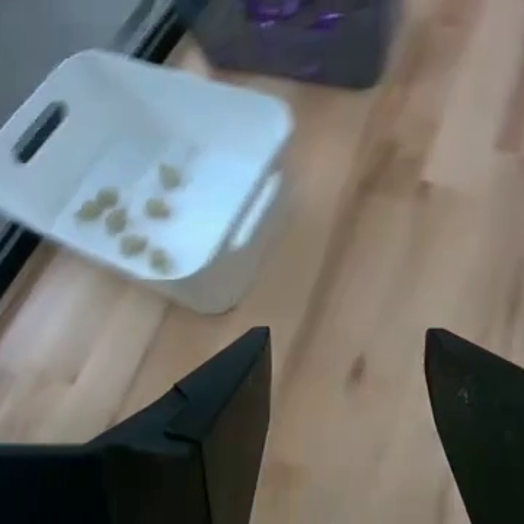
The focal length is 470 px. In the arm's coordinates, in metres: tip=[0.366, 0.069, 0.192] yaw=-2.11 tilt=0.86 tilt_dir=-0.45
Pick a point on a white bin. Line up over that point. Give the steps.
White bin: pixel (122, 117)
Where the gripper would land: (362, 455)
Gap right in the image: about -0.181 m
Gap up in the image: about 0.259 m
Image right, in the arm's axes = (cos(yaw), sin(yaw)) = (cos(-2.11), sin(-2.11)) = (-0.513, -0.858)
Image up, in the arm's axes = (-sin(yaw), cos(yaw)) = (0.858, -0.513)
Move = gap right * image right + gap up * image up = -0.181 * (-0.513, -0.858) + 0.259 * (0.858, -0.513) = (0.315, 0.022) m
Goal = tip + move = (0.366, 0.069) + (0.315, 0.022) = (0.681, 0.091) m
Length of the move = sqrt(0.315^2 + 0.022^2) = 0.316 m
Already lined up (within 0.02 m)? 0.316 >= 0.02, so no
